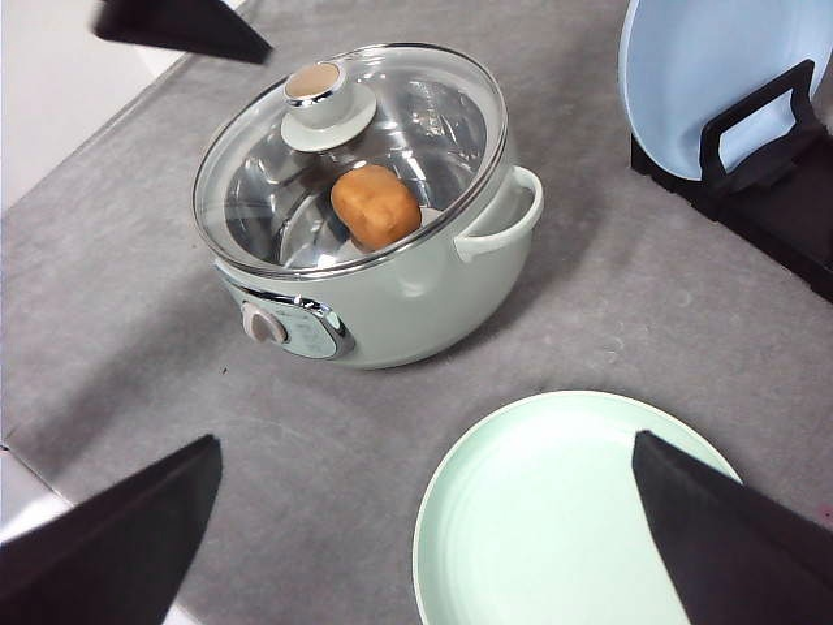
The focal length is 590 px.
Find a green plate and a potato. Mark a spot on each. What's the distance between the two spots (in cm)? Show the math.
Green plate: at (534, 534), depth ≈ 36.9 cm
Potato: at (374, 205), depth ≈ 45.0 cm
Gap in the image plane ≈ 24.5 cm
Depth gap = 45.0 - 36.9 = 8.1 cm
Distance = √(gap in the image plane² + depth gap²) = √(24.5² + 8.1²) = 25.8 cm
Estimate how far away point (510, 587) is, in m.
0.354
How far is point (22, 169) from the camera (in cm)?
77.9
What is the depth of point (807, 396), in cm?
38.1
